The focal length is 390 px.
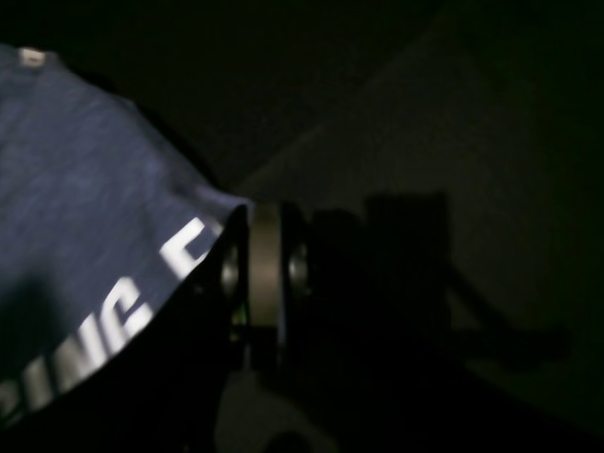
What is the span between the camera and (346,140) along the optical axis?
0.736 ft

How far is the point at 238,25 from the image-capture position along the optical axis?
0.806 ft

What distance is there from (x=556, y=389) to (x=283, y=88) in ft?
0.696

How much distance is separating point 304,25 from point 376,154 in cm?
9.6

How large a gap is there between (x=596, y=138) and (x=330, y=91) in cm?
14.5

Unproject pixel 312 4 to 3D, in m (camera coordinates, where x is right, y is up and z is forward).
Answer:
(0.006, 0.140, 0.247)

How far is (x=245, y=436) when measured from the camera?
0.188 meters

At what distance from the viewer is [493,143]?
0.724 ft

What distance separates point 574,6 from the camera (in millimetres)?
240

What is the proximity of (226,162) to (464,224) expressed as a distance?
0.135m

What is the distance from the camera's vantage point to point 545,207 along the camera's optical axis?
21.1cm

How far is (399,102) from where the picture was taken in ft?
0.751

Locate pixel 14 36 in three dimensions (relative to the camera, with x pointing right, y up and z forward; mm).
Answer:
(-198, 131, 252)

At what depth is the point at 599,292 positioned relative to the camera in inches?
7.88

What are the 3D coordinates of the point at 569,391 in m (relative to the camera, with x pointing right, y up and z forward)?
(0.125, -0.078, 0.189)

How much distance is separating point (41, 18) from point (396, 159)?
25.8 centimetres

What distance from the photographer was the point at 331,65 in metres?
0.236

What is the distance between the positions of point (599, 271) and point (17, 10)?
393 millimetres
